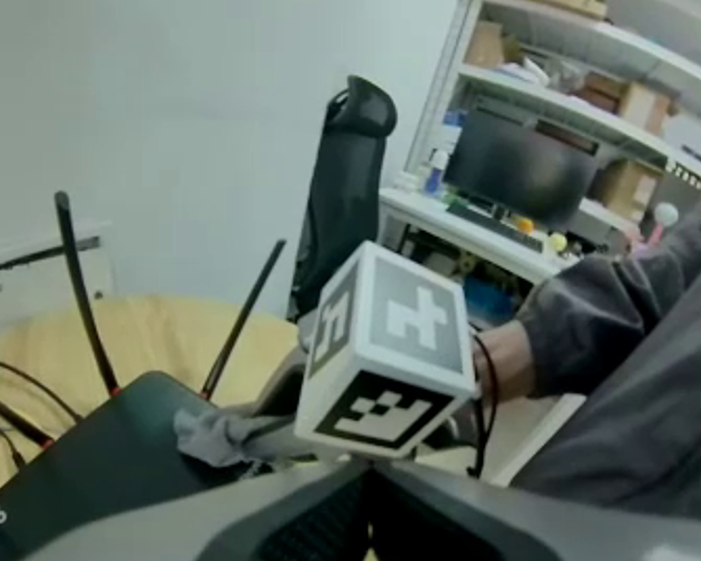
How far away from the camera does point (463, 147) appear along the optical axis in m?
1.35

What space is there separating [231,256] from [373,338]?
0.60 meters

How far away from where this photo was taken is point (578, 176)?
1169 millimetres

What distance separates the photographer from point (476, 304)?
77.97 inches

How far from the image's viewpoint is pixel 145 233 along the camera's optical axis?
0.47 m

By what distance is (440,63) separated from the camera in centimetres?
139.9

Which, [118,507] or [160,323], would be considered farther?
[160,323]

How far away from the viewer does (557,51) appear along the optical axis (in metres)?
1.50

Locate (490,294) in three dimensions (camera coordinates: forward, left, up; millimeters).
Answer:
(1918, -899, -76)

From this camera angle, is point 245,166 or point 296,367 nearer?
point 296,367

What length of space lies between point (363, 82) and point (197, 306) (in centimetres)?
79.2

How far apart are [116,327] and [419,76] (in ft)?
4.74

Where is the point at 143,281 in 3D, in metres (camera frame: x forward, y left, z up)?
(0.494, 0.355, 0.005)

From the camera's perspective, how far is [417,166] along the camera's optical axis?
5.246ft

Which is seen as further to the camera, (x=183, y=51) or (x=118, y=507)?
(x=183, y=51)

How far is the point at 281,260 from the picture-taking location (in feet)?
2.65

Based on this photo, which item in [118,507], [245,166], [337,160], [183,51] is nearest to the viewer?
[118,507]

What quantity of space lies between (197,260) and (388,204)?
0.91 m

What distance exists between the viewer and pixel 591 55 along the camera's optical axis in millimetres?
1340

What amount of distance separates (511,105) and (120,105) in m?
2.01

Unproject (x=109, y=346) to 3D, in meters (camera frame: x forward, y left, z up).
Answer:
(0.341, 0.305, -0.076)

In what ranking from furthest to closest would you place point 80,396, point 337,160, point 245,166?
point 337,160
point 245,166
point 80,396

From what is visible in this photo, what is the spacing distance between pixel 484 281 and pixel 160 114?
1.96 m
